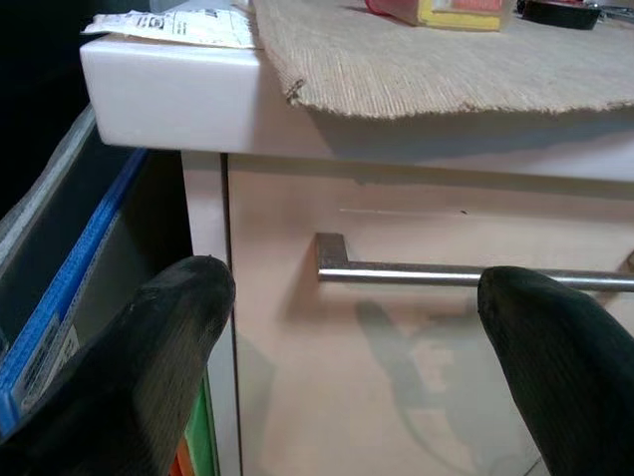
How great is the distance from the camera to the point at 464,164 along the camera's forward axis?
0.172 metres

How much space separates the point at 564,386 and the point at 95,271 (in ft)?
0.578

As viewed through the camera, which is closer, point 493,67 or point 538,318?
point 538,318

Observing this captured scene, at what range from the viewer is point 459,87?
14.4cm

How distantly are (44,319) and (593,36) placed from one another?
1.415 ft

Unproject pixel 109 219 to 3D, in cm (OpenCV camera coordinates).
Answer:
(-10.2, -0.9, 19.8)

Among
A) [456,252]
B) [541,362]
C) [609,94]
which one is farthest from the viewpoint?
[456,252]

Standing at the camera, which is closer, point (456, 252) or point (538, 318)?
point (538, 318)

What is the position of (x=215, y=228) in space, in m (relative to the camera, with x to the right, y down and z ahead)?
(-0.051, -0.005, 0.205)

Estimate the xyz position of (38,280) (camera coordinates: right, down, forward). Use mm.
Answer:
(-119, 18, 172)

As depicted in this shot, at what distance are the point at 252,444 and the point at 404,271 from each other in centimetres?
23.4

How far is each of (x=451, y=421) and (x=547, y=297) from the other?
301 mm

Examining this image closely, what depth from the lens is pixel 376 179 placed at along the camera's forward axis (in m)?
0.189

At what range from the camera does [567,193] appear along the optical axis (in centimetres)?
19.8

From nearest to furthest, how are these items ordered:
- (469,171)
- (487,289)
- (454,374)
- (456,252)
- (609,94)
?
(487,289), (609,94), (469,171), (456,252), (454,374)

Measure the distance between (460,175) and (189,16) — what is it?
0.475 feet

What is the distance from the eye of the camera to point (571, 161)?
17.3cm

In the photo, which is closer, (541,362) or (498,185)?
(541,362)

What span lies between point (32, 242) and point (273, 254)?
0.110m

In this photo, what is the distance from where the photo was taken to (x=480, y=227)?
0.209m

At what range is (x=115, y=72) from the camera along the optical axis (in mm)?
146

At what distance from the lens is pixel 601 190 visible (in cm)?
19.7

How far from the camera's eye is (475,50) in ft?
0.681
